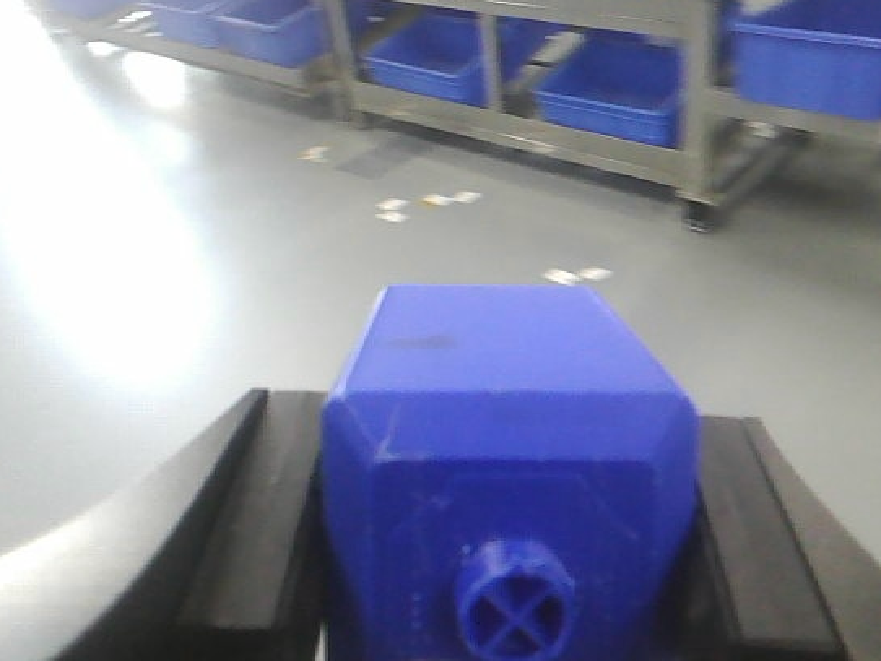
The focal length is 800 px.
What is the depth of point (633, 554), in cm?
8.8
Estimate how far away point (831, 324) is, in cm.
169.9
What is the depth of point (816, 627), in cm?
7.4
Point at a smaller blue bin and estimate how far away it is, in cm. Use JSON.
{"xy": [186, 7], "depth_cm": 304.3}
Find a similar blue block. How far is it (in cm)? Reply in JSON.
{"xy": [511, 457], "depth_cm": 8.4}
